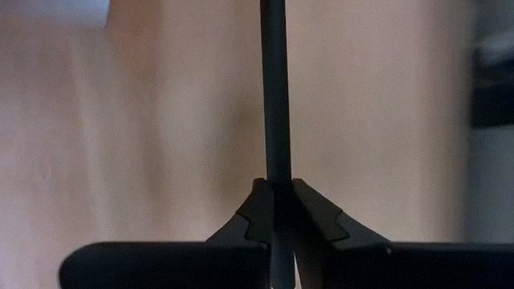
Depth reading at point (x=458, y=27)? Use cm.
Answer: roughly 14.1 centimetres
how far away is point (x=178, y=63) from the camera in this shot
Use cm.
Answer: roughly 13.0 centimetres
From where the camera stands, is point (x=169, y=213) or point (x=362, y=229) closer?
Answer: point (x=362, y=229)
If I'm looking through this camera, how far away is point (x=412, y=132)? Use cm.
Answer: roughly 14.6 centimetres
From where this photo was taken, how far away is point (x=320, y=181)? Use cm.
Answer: roughly 14.4 centimetres
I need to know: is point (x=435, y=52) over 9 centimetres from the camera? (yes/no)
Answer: yes
